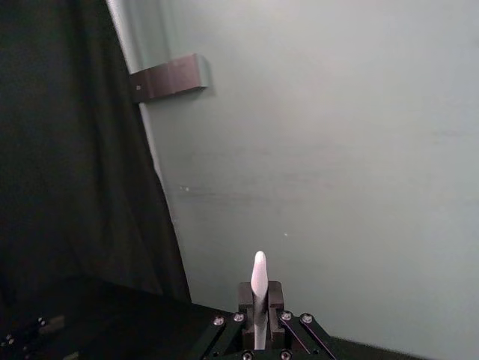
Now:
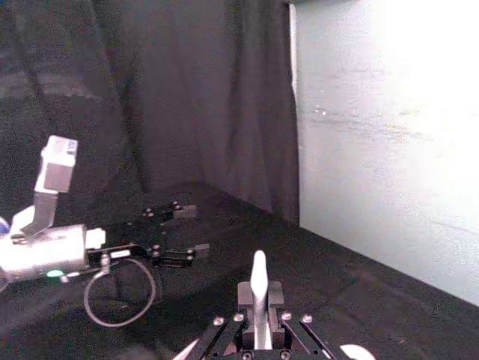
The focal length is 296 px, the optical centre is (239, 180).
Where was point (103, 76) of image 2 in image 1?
out of view
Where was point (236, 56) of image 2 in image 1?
[96, 151]
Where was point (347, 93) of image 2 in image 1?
[201, 171]
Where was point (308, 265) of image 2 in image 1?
[183, 339]
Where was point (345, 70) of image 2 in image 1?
[196, 153]
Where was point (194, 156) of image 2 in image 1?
[67, 251]
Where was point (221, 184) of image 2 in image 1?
[102, 272]
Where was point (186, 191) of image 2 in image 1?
[61, 291]
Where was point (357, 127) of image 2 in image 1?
[215, 197]
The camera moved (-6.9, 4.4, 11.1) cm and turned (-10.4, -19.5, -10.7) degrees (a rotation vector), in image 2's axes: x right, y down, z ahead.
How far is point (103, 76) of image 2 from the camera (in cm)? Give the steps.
In image 1: out of view, so can't triangulate
Depth by eye ≈ 70.7 cm
